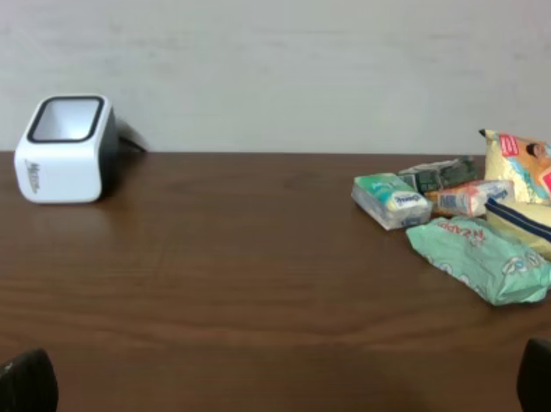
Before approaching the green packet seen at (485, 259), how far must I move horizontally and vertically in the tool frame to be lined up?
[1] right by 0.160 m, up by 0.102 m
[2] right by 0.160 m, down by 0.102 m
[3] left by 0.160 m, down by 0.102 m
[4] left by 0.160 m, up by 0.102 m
[2] right by 0.160 m, down by 0.102 m
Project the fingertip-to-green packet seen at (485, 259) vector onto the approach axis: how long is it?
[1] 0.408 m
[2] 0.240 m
[2] 0.240 m
